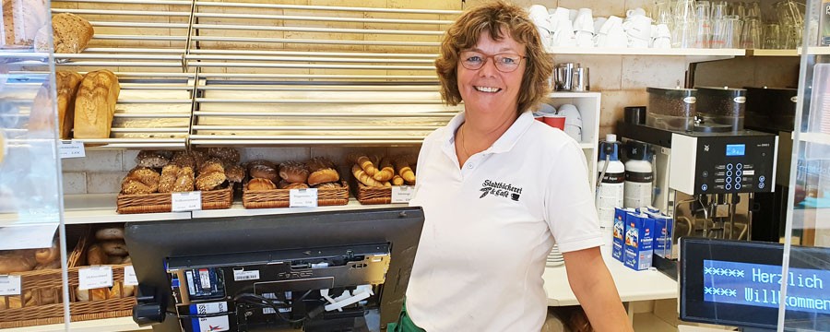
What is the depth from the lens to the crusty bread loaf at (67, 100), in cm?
255.1
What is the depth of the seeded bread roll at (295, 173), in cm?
276.2
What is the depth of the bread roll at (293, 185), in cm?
275.3
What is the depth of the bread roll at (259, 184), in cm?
270.5
